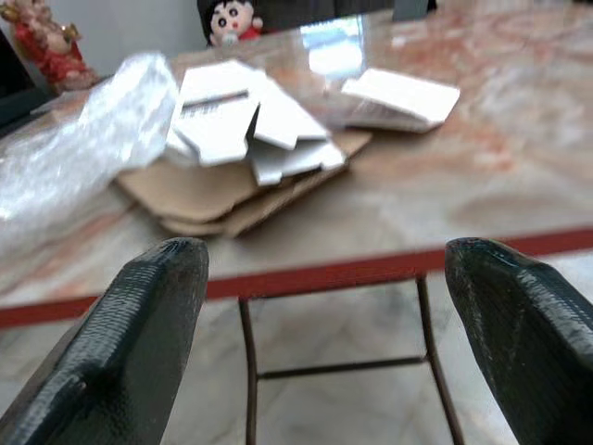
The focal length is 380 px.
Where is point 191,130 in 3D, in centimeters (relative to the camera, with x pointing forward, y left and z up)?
(23.8, 6.8, 5.8)

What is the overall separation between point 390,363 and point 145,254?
2.637 ft

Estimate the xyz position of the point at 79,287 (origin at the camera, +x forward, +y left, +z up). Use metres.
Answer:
(0.217, 0.126, -0.038)

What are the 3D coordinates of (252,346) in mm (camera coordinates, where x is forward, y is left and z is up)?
(812, 99, -268)

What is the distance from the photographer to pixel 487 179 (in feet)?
0.74

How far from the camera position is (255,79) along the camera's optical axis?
1.290ft

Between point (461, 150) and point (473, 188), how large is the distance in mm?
51

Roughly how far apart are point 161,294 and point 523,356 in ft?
0.22

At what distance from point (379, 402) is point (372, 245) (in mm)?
789

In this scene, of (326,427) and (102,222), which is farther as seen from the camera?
(326,427)

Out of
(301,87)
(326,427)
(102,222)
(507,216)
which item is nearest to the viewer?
(507,216)

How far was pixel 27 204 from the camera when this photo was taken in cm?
25.3

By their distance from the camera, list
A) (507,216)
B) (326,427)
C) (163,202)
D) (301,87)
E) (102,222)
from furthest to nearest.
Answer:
1. (326,427)
2. (301,87)
3. (102,222)
4. (163,202)
5. (507,216)

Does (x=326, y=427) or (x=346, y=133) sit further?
(x=326, y=427)

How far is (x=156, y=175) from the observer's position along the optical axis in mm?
269

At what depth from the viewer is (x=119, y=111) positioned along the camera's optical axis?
0.28 m

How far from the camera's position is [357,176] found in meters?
0.26

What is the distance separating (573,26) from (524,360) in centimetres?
56.6

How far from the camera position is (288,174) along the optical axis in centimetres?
24.2

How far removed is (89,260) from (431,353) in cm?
70.4

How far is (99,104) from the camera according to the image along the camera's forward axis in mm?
276

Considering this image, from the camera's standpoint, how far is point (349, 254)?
0.20 meters

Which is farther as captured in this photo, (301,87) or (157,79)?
(301,87)
